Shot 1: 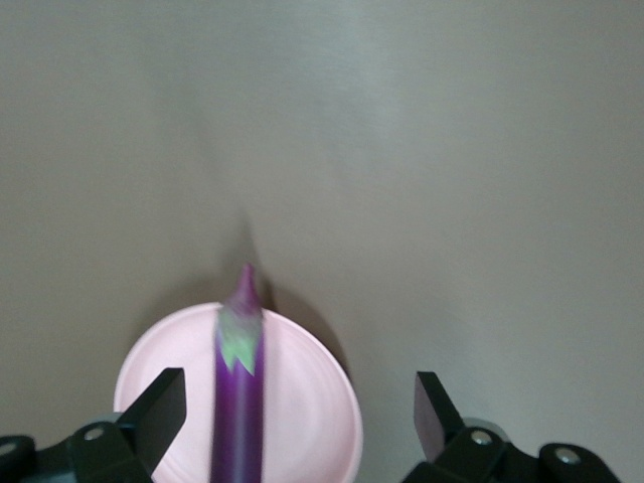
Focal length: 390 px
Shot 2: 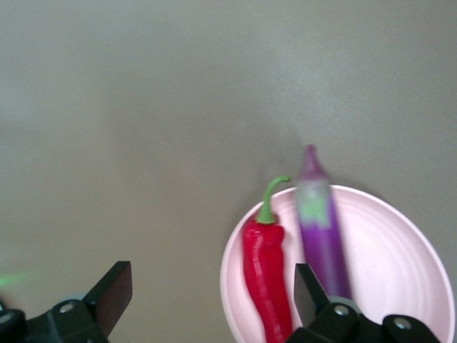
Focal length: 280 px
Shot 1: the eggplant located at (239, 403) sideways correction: left 47 mm
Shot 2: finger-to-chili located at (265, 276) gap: 110 mm
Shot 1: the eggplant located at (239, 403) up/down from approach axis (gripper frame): down 51 mm
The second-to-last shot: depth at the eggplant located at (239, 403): 261 mm
